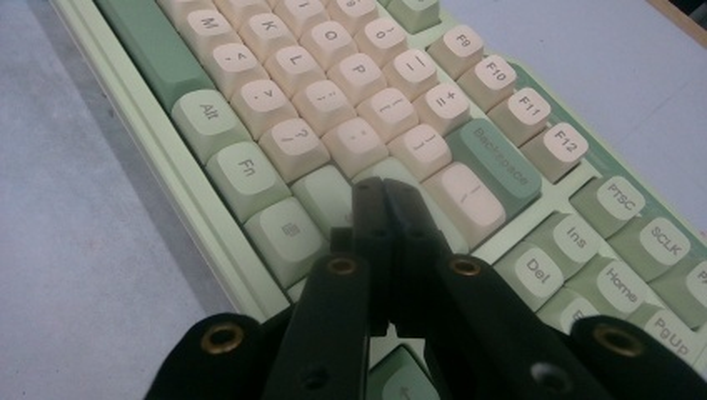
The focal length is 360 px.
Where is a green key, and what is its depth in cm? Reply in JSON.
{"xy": [482, 149], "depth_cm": 12.7}
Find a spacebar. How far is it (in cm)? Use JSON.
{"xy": [175, 77], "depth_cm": 11.8}
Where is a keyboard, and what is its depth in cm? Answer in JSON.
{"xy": [285, 99], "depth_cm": 12.3}
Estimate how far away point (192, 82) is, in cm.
11.9
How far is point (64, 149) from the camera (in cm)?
12.6
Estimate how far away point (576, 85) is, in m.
0.220
